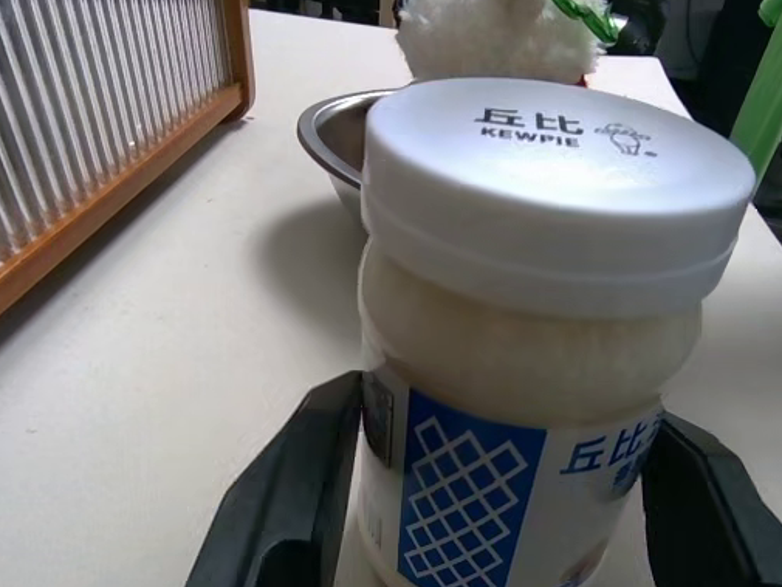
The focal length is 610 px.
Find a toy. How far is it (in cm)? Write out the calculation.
Pixel: (493, 24)
Edge pixels: (398, 31), (597, 35)
Size in pixels = sqrt((597 - 398)^2 + (35 - 31)^2) = 199 px
Real size: about 7.1 cm
Distance from the camera = focal length * real size / size in pixels = 610 * 7.1 / 199 = 21.8 cm
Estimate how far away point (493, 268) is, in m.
0.071
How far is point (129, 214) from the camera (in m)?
0.262
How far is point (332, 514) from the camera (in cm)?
8.2
